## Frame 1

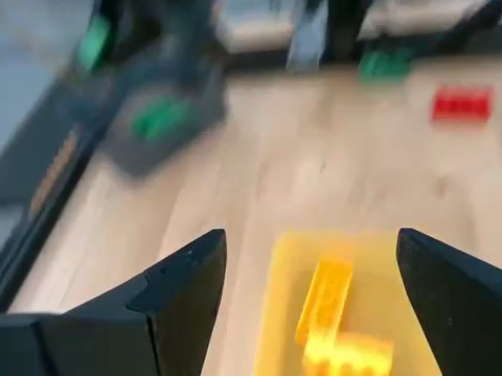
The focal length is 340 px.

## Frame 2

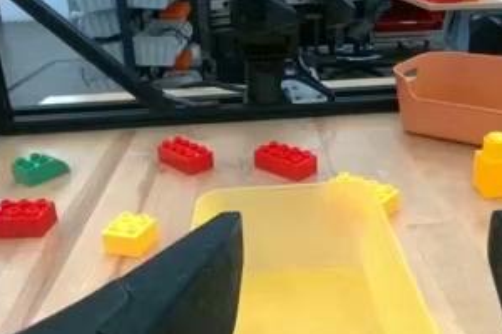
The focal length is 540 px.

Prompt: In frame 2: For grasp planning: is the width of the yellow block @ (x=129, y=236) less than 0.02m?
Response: nope

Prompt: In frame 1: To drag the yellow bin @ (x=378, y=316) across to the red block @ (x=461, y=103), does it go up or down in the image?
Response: up

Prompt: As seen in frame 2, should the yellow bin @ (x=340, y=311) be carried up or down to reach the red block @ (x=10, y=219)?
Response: up

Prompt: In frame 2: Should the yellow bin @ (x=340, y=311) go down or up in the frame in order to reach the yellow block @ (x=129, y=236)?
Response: up

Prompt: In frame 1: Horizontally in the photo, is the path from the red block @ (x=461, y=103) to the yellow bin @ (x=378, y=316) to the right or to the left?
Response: left

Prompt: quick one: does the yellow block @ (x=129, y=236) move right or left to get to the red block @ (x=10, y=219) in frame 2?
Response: left

